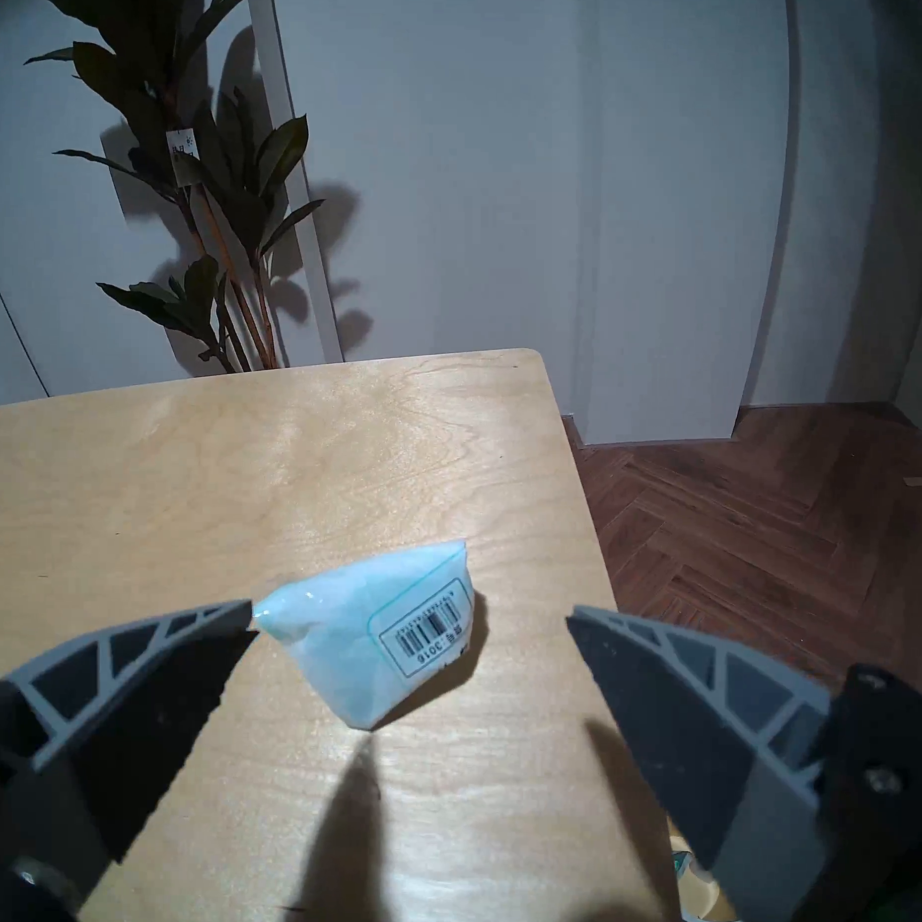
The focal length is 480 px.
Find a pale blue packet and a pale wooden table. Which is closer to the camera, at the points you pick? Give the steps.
Pale blue packet: at (374, 628), depth ≈ 16.8 cm
Pale wooden table: at (168, 477), depth ≈ 33.6 cm
Compare the depths: 16.8 < 33.6
Answer: pale blue packet
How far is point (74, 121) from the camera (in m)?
1.225
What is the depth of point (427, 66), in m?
1.138
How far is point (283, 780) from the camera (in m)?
0.167
